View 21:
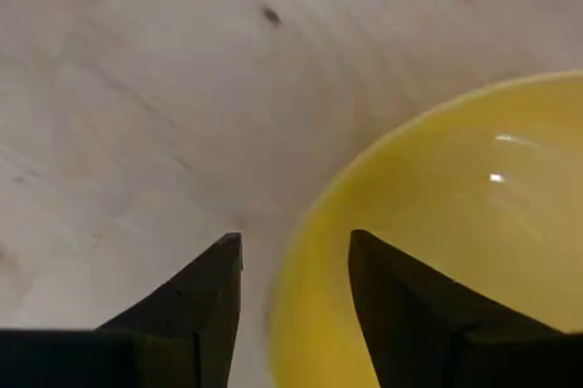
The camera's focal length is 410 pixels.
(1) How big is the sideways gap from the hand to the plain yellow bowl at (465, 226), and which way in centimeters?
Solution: 5.6 centimetres to the right, more or less.
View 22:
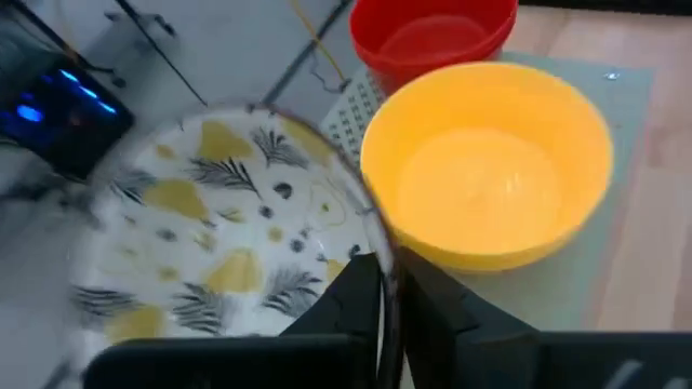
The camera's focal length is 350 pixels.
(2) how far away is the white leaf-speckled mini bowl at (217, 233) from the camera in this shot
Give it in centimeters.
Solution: That's 17.0 centimetres.
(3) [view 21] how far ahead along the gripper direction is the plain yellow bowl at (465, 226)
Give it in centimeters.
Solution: About 1.6 centimetres.
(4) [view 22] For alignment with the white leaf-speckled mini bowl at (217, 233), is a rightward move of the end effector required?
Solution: no
